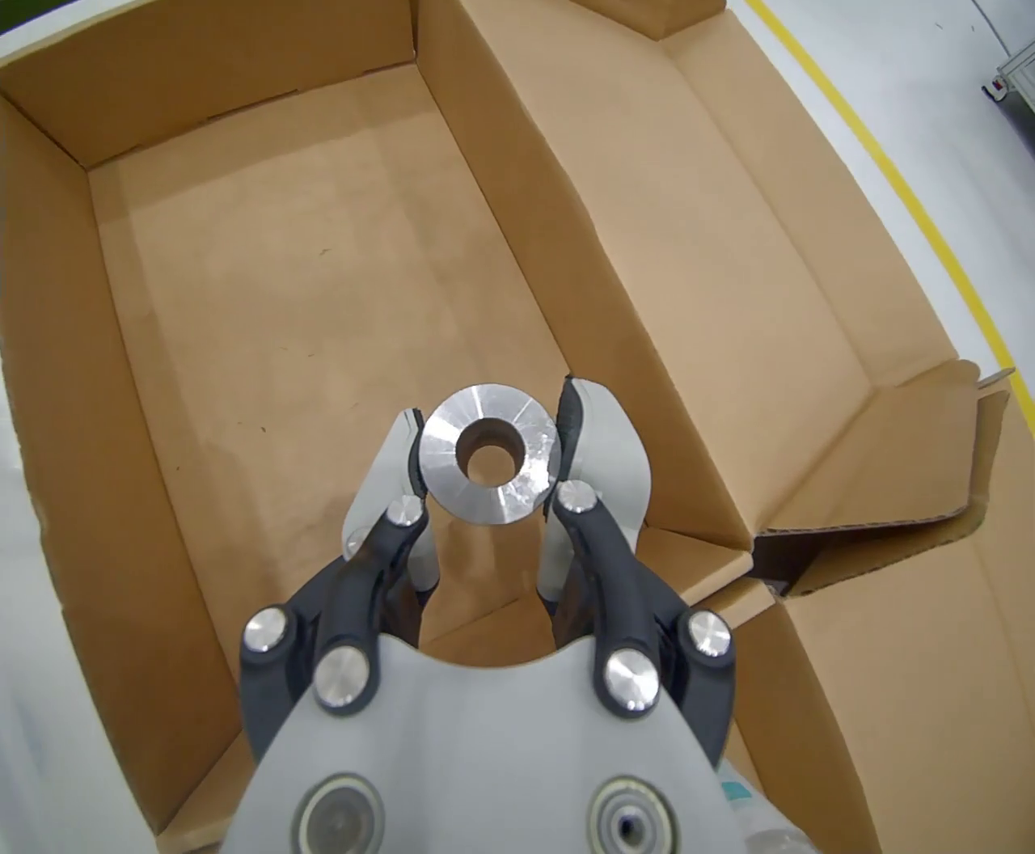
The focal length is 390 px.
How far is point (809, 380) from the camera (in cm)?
18.8
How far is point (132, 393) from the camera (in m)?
0.179
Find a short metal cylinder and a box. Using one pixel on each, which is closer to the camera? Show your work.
Short metal cylinder: at (530, 437), depth ≈ 11.0 cm
Box: at (228, 294), depth ≈ 19.6 cm
Depths: 11.0 < 19.6
Answer: short metal cylinder
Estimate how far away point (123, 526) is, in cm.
14.4
